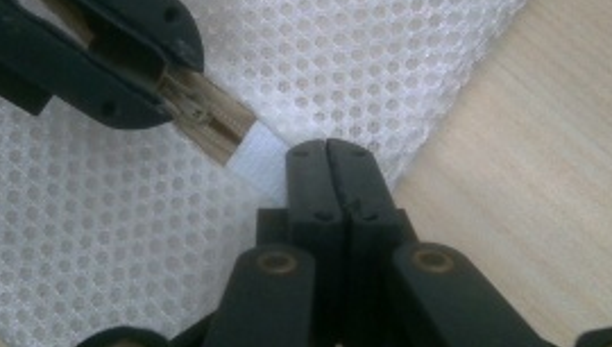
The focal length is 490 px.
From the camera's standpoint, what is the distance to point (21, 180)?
108 mm

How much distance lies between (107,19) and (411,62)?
0.206ft

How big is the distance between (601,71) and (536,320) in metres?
0.056

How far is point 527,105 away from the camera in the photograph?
111 mm

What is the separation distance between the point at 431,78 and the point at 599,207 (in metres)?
0.046

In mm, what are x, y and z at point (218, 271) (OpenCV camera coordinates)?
(-18, 19, 99)

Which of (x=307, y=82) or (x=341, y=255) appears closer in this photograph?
(x=341, y=255)

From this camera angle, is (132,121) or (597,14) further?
(597,14)

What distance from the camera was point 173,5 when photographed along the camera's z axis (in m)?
0.085

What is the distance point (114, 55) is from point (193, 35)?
1.6 centimetres

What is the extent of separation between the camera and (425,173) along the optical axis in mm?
111

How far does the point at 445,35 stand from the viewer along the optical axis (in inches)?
4.23

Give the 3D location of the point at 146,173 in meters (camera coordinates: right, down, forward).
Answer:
(-0.036, 0.000, 0.108)

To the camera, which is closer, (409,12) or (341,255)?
(341,255)

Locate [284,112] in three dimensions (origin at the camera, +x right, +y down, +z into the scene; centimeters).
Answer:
(-0.5, -1.4, 10.8)

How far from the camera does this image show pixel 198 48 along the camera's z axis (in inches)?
3.55

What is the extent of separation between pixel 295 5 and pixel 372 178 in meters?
0.051

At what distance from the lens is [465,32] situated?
0.107m

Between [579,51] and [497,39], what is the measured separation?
18 millimetres

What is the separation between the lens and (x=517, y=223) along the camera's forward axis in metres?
0.110

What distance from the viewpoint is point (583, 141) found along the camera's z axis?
11.0 cm
